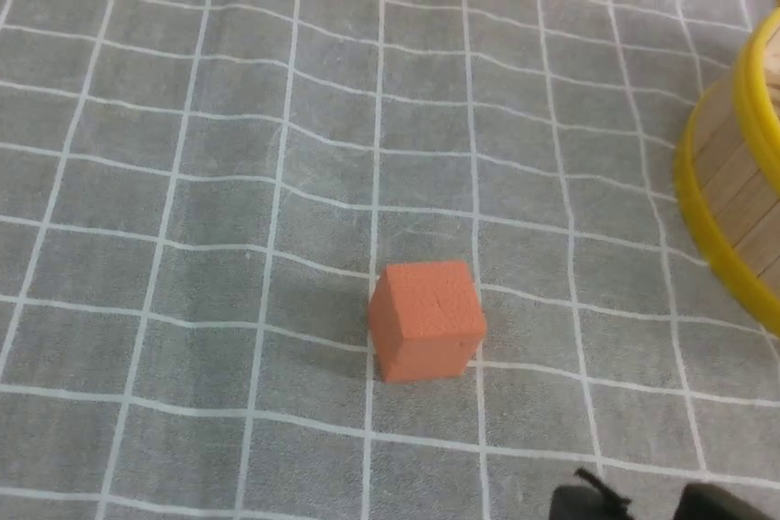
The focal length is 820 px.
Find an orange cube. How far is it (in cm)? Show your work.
Pixel: (427, 321)
Opposite edges: (422, 262), (431, 378)
Size in the image = √((431 - 422)² + (378 - 262)²) = 116 px
Physical size ≈ 4.8 cm
Depth = focal length · physical size / size in the image = 820 · 4.8 / 116 = 33.9 cm
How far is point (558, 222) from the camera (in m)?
0.404
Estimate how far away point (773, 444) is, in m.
0.361
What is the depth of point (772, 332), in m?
0.395
